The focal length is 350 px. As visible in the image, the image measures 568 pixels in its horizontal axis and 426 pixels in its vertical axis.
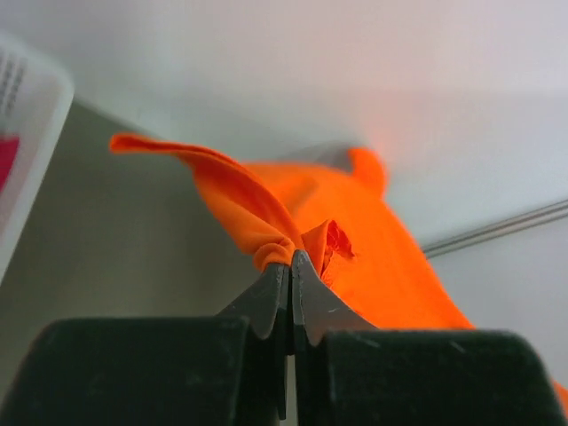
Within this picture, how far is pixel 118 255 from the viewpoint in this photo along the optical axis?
482 millimetres

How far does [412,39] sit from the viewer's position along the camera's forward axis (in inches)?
17.39

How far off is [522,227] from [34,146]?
998 millimetres

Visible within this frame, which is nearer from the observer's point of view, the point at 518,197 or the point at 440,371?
the point at 440,371

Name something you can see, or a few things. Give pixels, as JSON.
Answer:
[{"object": "cloth", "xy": [355, 231]}]

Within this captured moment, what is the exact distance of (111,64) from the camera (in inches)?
18.51

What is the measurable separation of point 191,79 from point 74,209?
24.1 centimetres

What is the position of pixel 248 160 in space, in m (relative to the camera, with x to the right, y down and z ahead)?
(-0.076, -0.100, 0.653)

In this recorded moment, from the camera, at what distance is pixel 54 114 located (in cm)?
39.1

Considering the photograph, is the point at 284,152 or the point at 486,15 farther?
the point at 284,152

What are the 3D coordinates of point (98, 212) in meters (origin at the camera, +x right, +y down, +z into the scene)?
(-0.268, -0.001, 0.484)

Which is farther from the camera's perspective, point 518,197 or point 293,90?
point 518,197

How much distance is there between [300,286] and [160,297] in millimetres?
455

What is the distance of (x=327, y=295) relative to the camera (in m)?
0.094

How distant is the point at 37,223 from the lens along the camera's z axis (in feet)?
1.401

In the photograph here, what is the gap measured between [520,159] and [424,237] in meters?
0.349

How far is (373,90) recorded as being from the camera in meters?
0.514

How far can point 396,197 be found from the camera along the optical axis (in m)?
0.776
